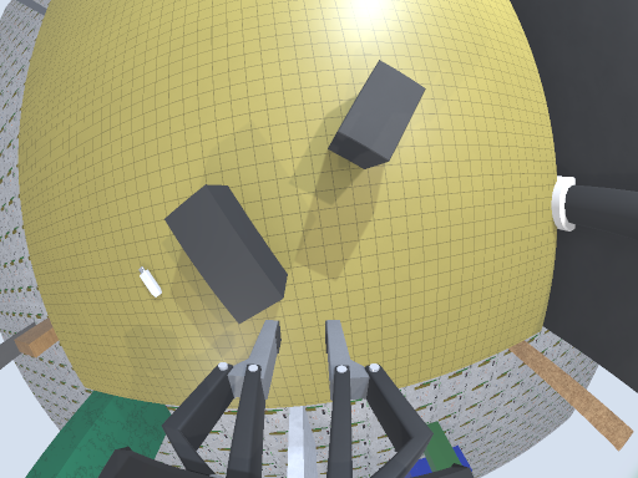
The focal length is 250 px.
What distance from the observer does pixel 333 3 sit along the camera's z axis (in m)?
0.208

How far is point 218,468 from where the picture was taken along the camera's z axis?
158.0 cm

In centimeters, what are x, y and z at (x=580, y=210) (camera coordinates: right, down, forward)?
(38.2, -4.1, 22.4)

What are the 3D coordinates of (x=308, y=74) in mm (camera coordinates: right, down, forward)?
(-11, -175, 227)

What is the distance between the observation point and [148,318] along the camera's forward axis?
26.9cm

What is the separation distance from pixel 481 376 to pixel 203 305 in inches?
83.88

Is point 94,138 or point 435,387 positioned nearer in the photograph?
point 94,138

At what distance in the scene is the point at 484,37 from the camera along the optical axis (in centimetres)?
22.0

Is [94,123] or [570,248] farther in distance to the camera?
[570,248]

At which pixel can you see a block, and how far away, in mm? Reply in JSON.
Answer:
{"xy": [228, 252], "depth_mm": 196}

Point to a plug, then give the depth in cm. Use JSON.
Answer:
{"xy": [150, 281], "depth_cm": 25.2}

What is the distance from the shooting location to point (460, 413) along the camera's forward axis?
5.156 feet

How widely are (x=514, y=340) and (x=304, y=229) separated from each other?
1.312 feet

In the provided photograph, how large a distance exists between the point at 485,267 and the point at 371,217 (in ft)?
0.581

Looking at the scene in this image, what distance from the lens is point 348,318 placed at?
28.2cm

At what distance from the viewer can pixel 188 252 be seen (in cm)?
19.4

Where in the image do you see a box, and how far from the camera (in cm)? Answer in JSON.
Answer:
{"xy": [378, 117], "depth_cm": 16.6}

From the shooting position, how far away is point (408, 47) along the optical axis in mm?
224

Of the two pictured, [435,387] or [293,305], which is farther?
[435,387]

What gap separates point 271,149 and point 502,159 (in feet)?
0.950
